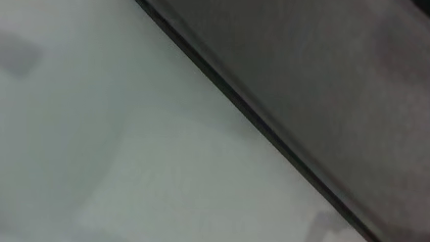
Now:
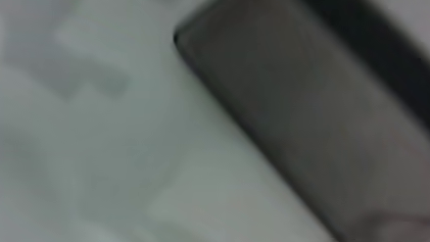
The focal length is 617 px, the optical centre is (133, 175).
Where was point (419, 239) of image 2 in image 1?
out of view
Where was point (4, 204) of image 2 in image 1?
out of view
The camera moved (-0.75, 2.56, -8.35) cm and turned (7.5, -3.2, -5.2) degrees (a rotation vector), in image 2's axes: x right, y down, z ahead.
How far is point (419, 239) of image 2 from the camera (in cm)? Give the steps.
Match in image 1: out of view, so can't triangulate
Estimated depth ≈ 27.4 cm
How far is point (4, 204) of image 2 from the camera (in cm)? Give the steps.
Match in image 1: out of view, so can't triangulate
Estimated depth ≈ 34.0 cm
